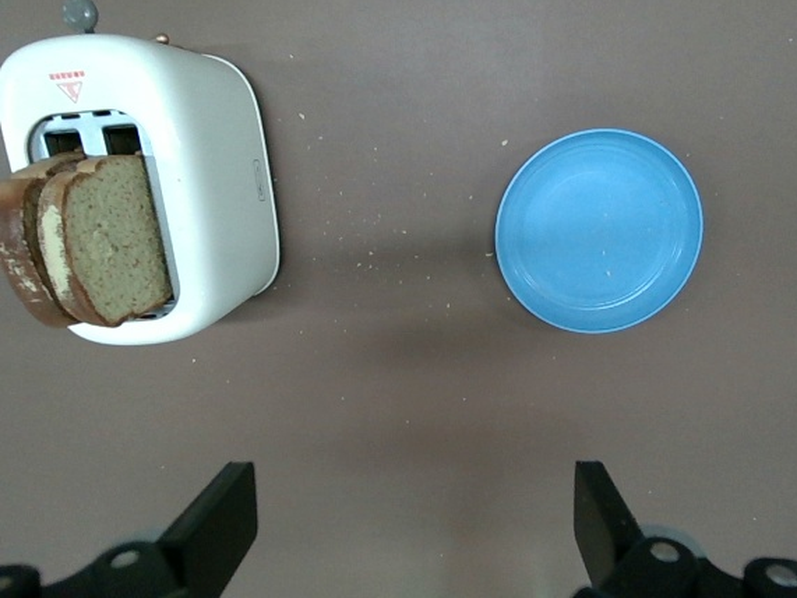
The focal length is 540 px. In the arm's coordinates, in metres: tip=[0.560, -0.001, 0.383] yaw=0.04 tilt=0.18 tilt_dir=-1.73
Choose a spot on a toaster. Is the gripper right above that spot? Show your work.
Toaster: at (101, 94)
Where the gripper would land: (454, 226)
Offset right in the picture ~ -0.232 m
Offset up in the picture ~ 0.124 m
Picture right, in the arm's axes = (cos(yaw), sin(yaw)) = (cos(0.04), sin(0.04)) = (0.999, 0.040)
Picture up, in the arm's axes = (-sin(yaw), cos(yaw)) = (-0.040, 0.999)
Move = offset right * picture right + offset up * picture up = -0.232 * (0.999, 0.040) + 0.124 * (-0.040, 0.999) = (-0.237, 0.115) m
Goal = tip + move = (0.560, -0.001) + (-0.237, 0.115) = (0.323, 0.114) m
Length of the move = sqrt((-0.237)**2 + 0.115**2) = 0.263 m
Lined up (within 0.02 m)? 0.263 >= 0.02, so no
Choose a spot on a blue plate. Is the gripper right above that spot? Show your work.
Blue plate: at (600, 220)
Where the gripper would land: (454, 226)
Offset right in the picture ~ 0.144 m
Offset up in the picture ~ 0.005 m
Picture right, in the arm's axes = (cos(yaw), sin(yaw)) = (cos(0.04), sin(0.04)) = (0.999, 0.040)
Picture up, in the arm's axes = (-sin(yaw), cos(yaw)) = (-0.040, 0.999)
Move = offset right * picture right + offset up * picture up = 0.144 * (0.999, 0.040) + 0.005 * (-0.040, 0.999) = (0.144, 0.011) m
Goal = tip + move = (0.560, -0.001) + (0.144, 0.011) = (0.704, 0.010) m
Length of the move = sqrt(0.144**2 + 0.011**2) = 0.144 m
Lined up (within 0.02 m)? 0.144 >= 0.02, so no
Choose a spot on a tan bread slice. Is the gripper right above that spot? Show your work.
Tan bread slice: at (98, 221)
Where the gripper would land: (454, 226)
Offset right in the picture ~ -0.218 m
Offset up in the picture ~ 0.046 m
Picture right, in the arm's axes = (cos(yaw), sin(yaw)) = (cos(0.04), sin(0.04)) = (0.999, 0.040)
Picture up, in the arm's axes = (-sin(yaw), cos(yaw)) = (-0.040, 0.999)
Move = offset right * picture right + offset up * picture up = -0.218 * (0.999, 0.040) + 0.046 * (-0.040, 0.999) = (-0.220, 0.037) m
Goal = tip + move = (0.560, -0.001) + (-0.220, 0.037) = (0.340, 0.036) m
Length of the move = sqrt((-0.220)**2 + 0.037**2) = 0.223 m
Lined up (within 0.02 m)? 0.223 >= 0.02, so no
